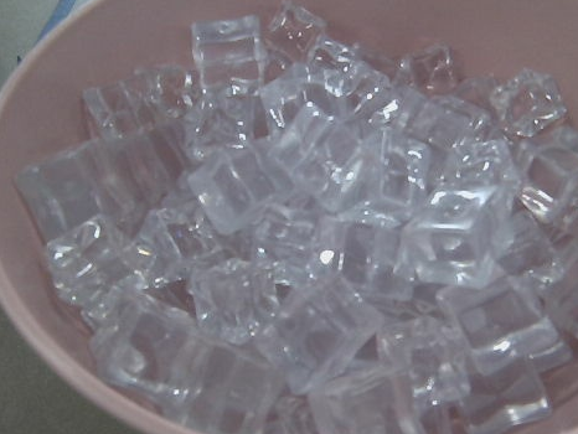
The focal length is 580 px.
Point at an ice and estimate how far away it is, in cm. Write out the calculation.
Position in the image: (233, 293)
Edge pixels: (196, 311), (276, 291)
Span in pixels = √((276 - 196)² + (311 - 291)²) = 82 px
Actual span ≈ 2.3 cm
Depth = focal length · actual span / span in pixels = 580 · 2.3 / 82 = 16.3 cm
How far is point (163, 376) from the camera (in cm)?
14.2
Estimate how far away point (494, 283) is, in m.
0.162
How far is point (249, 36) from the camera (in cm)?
21.7
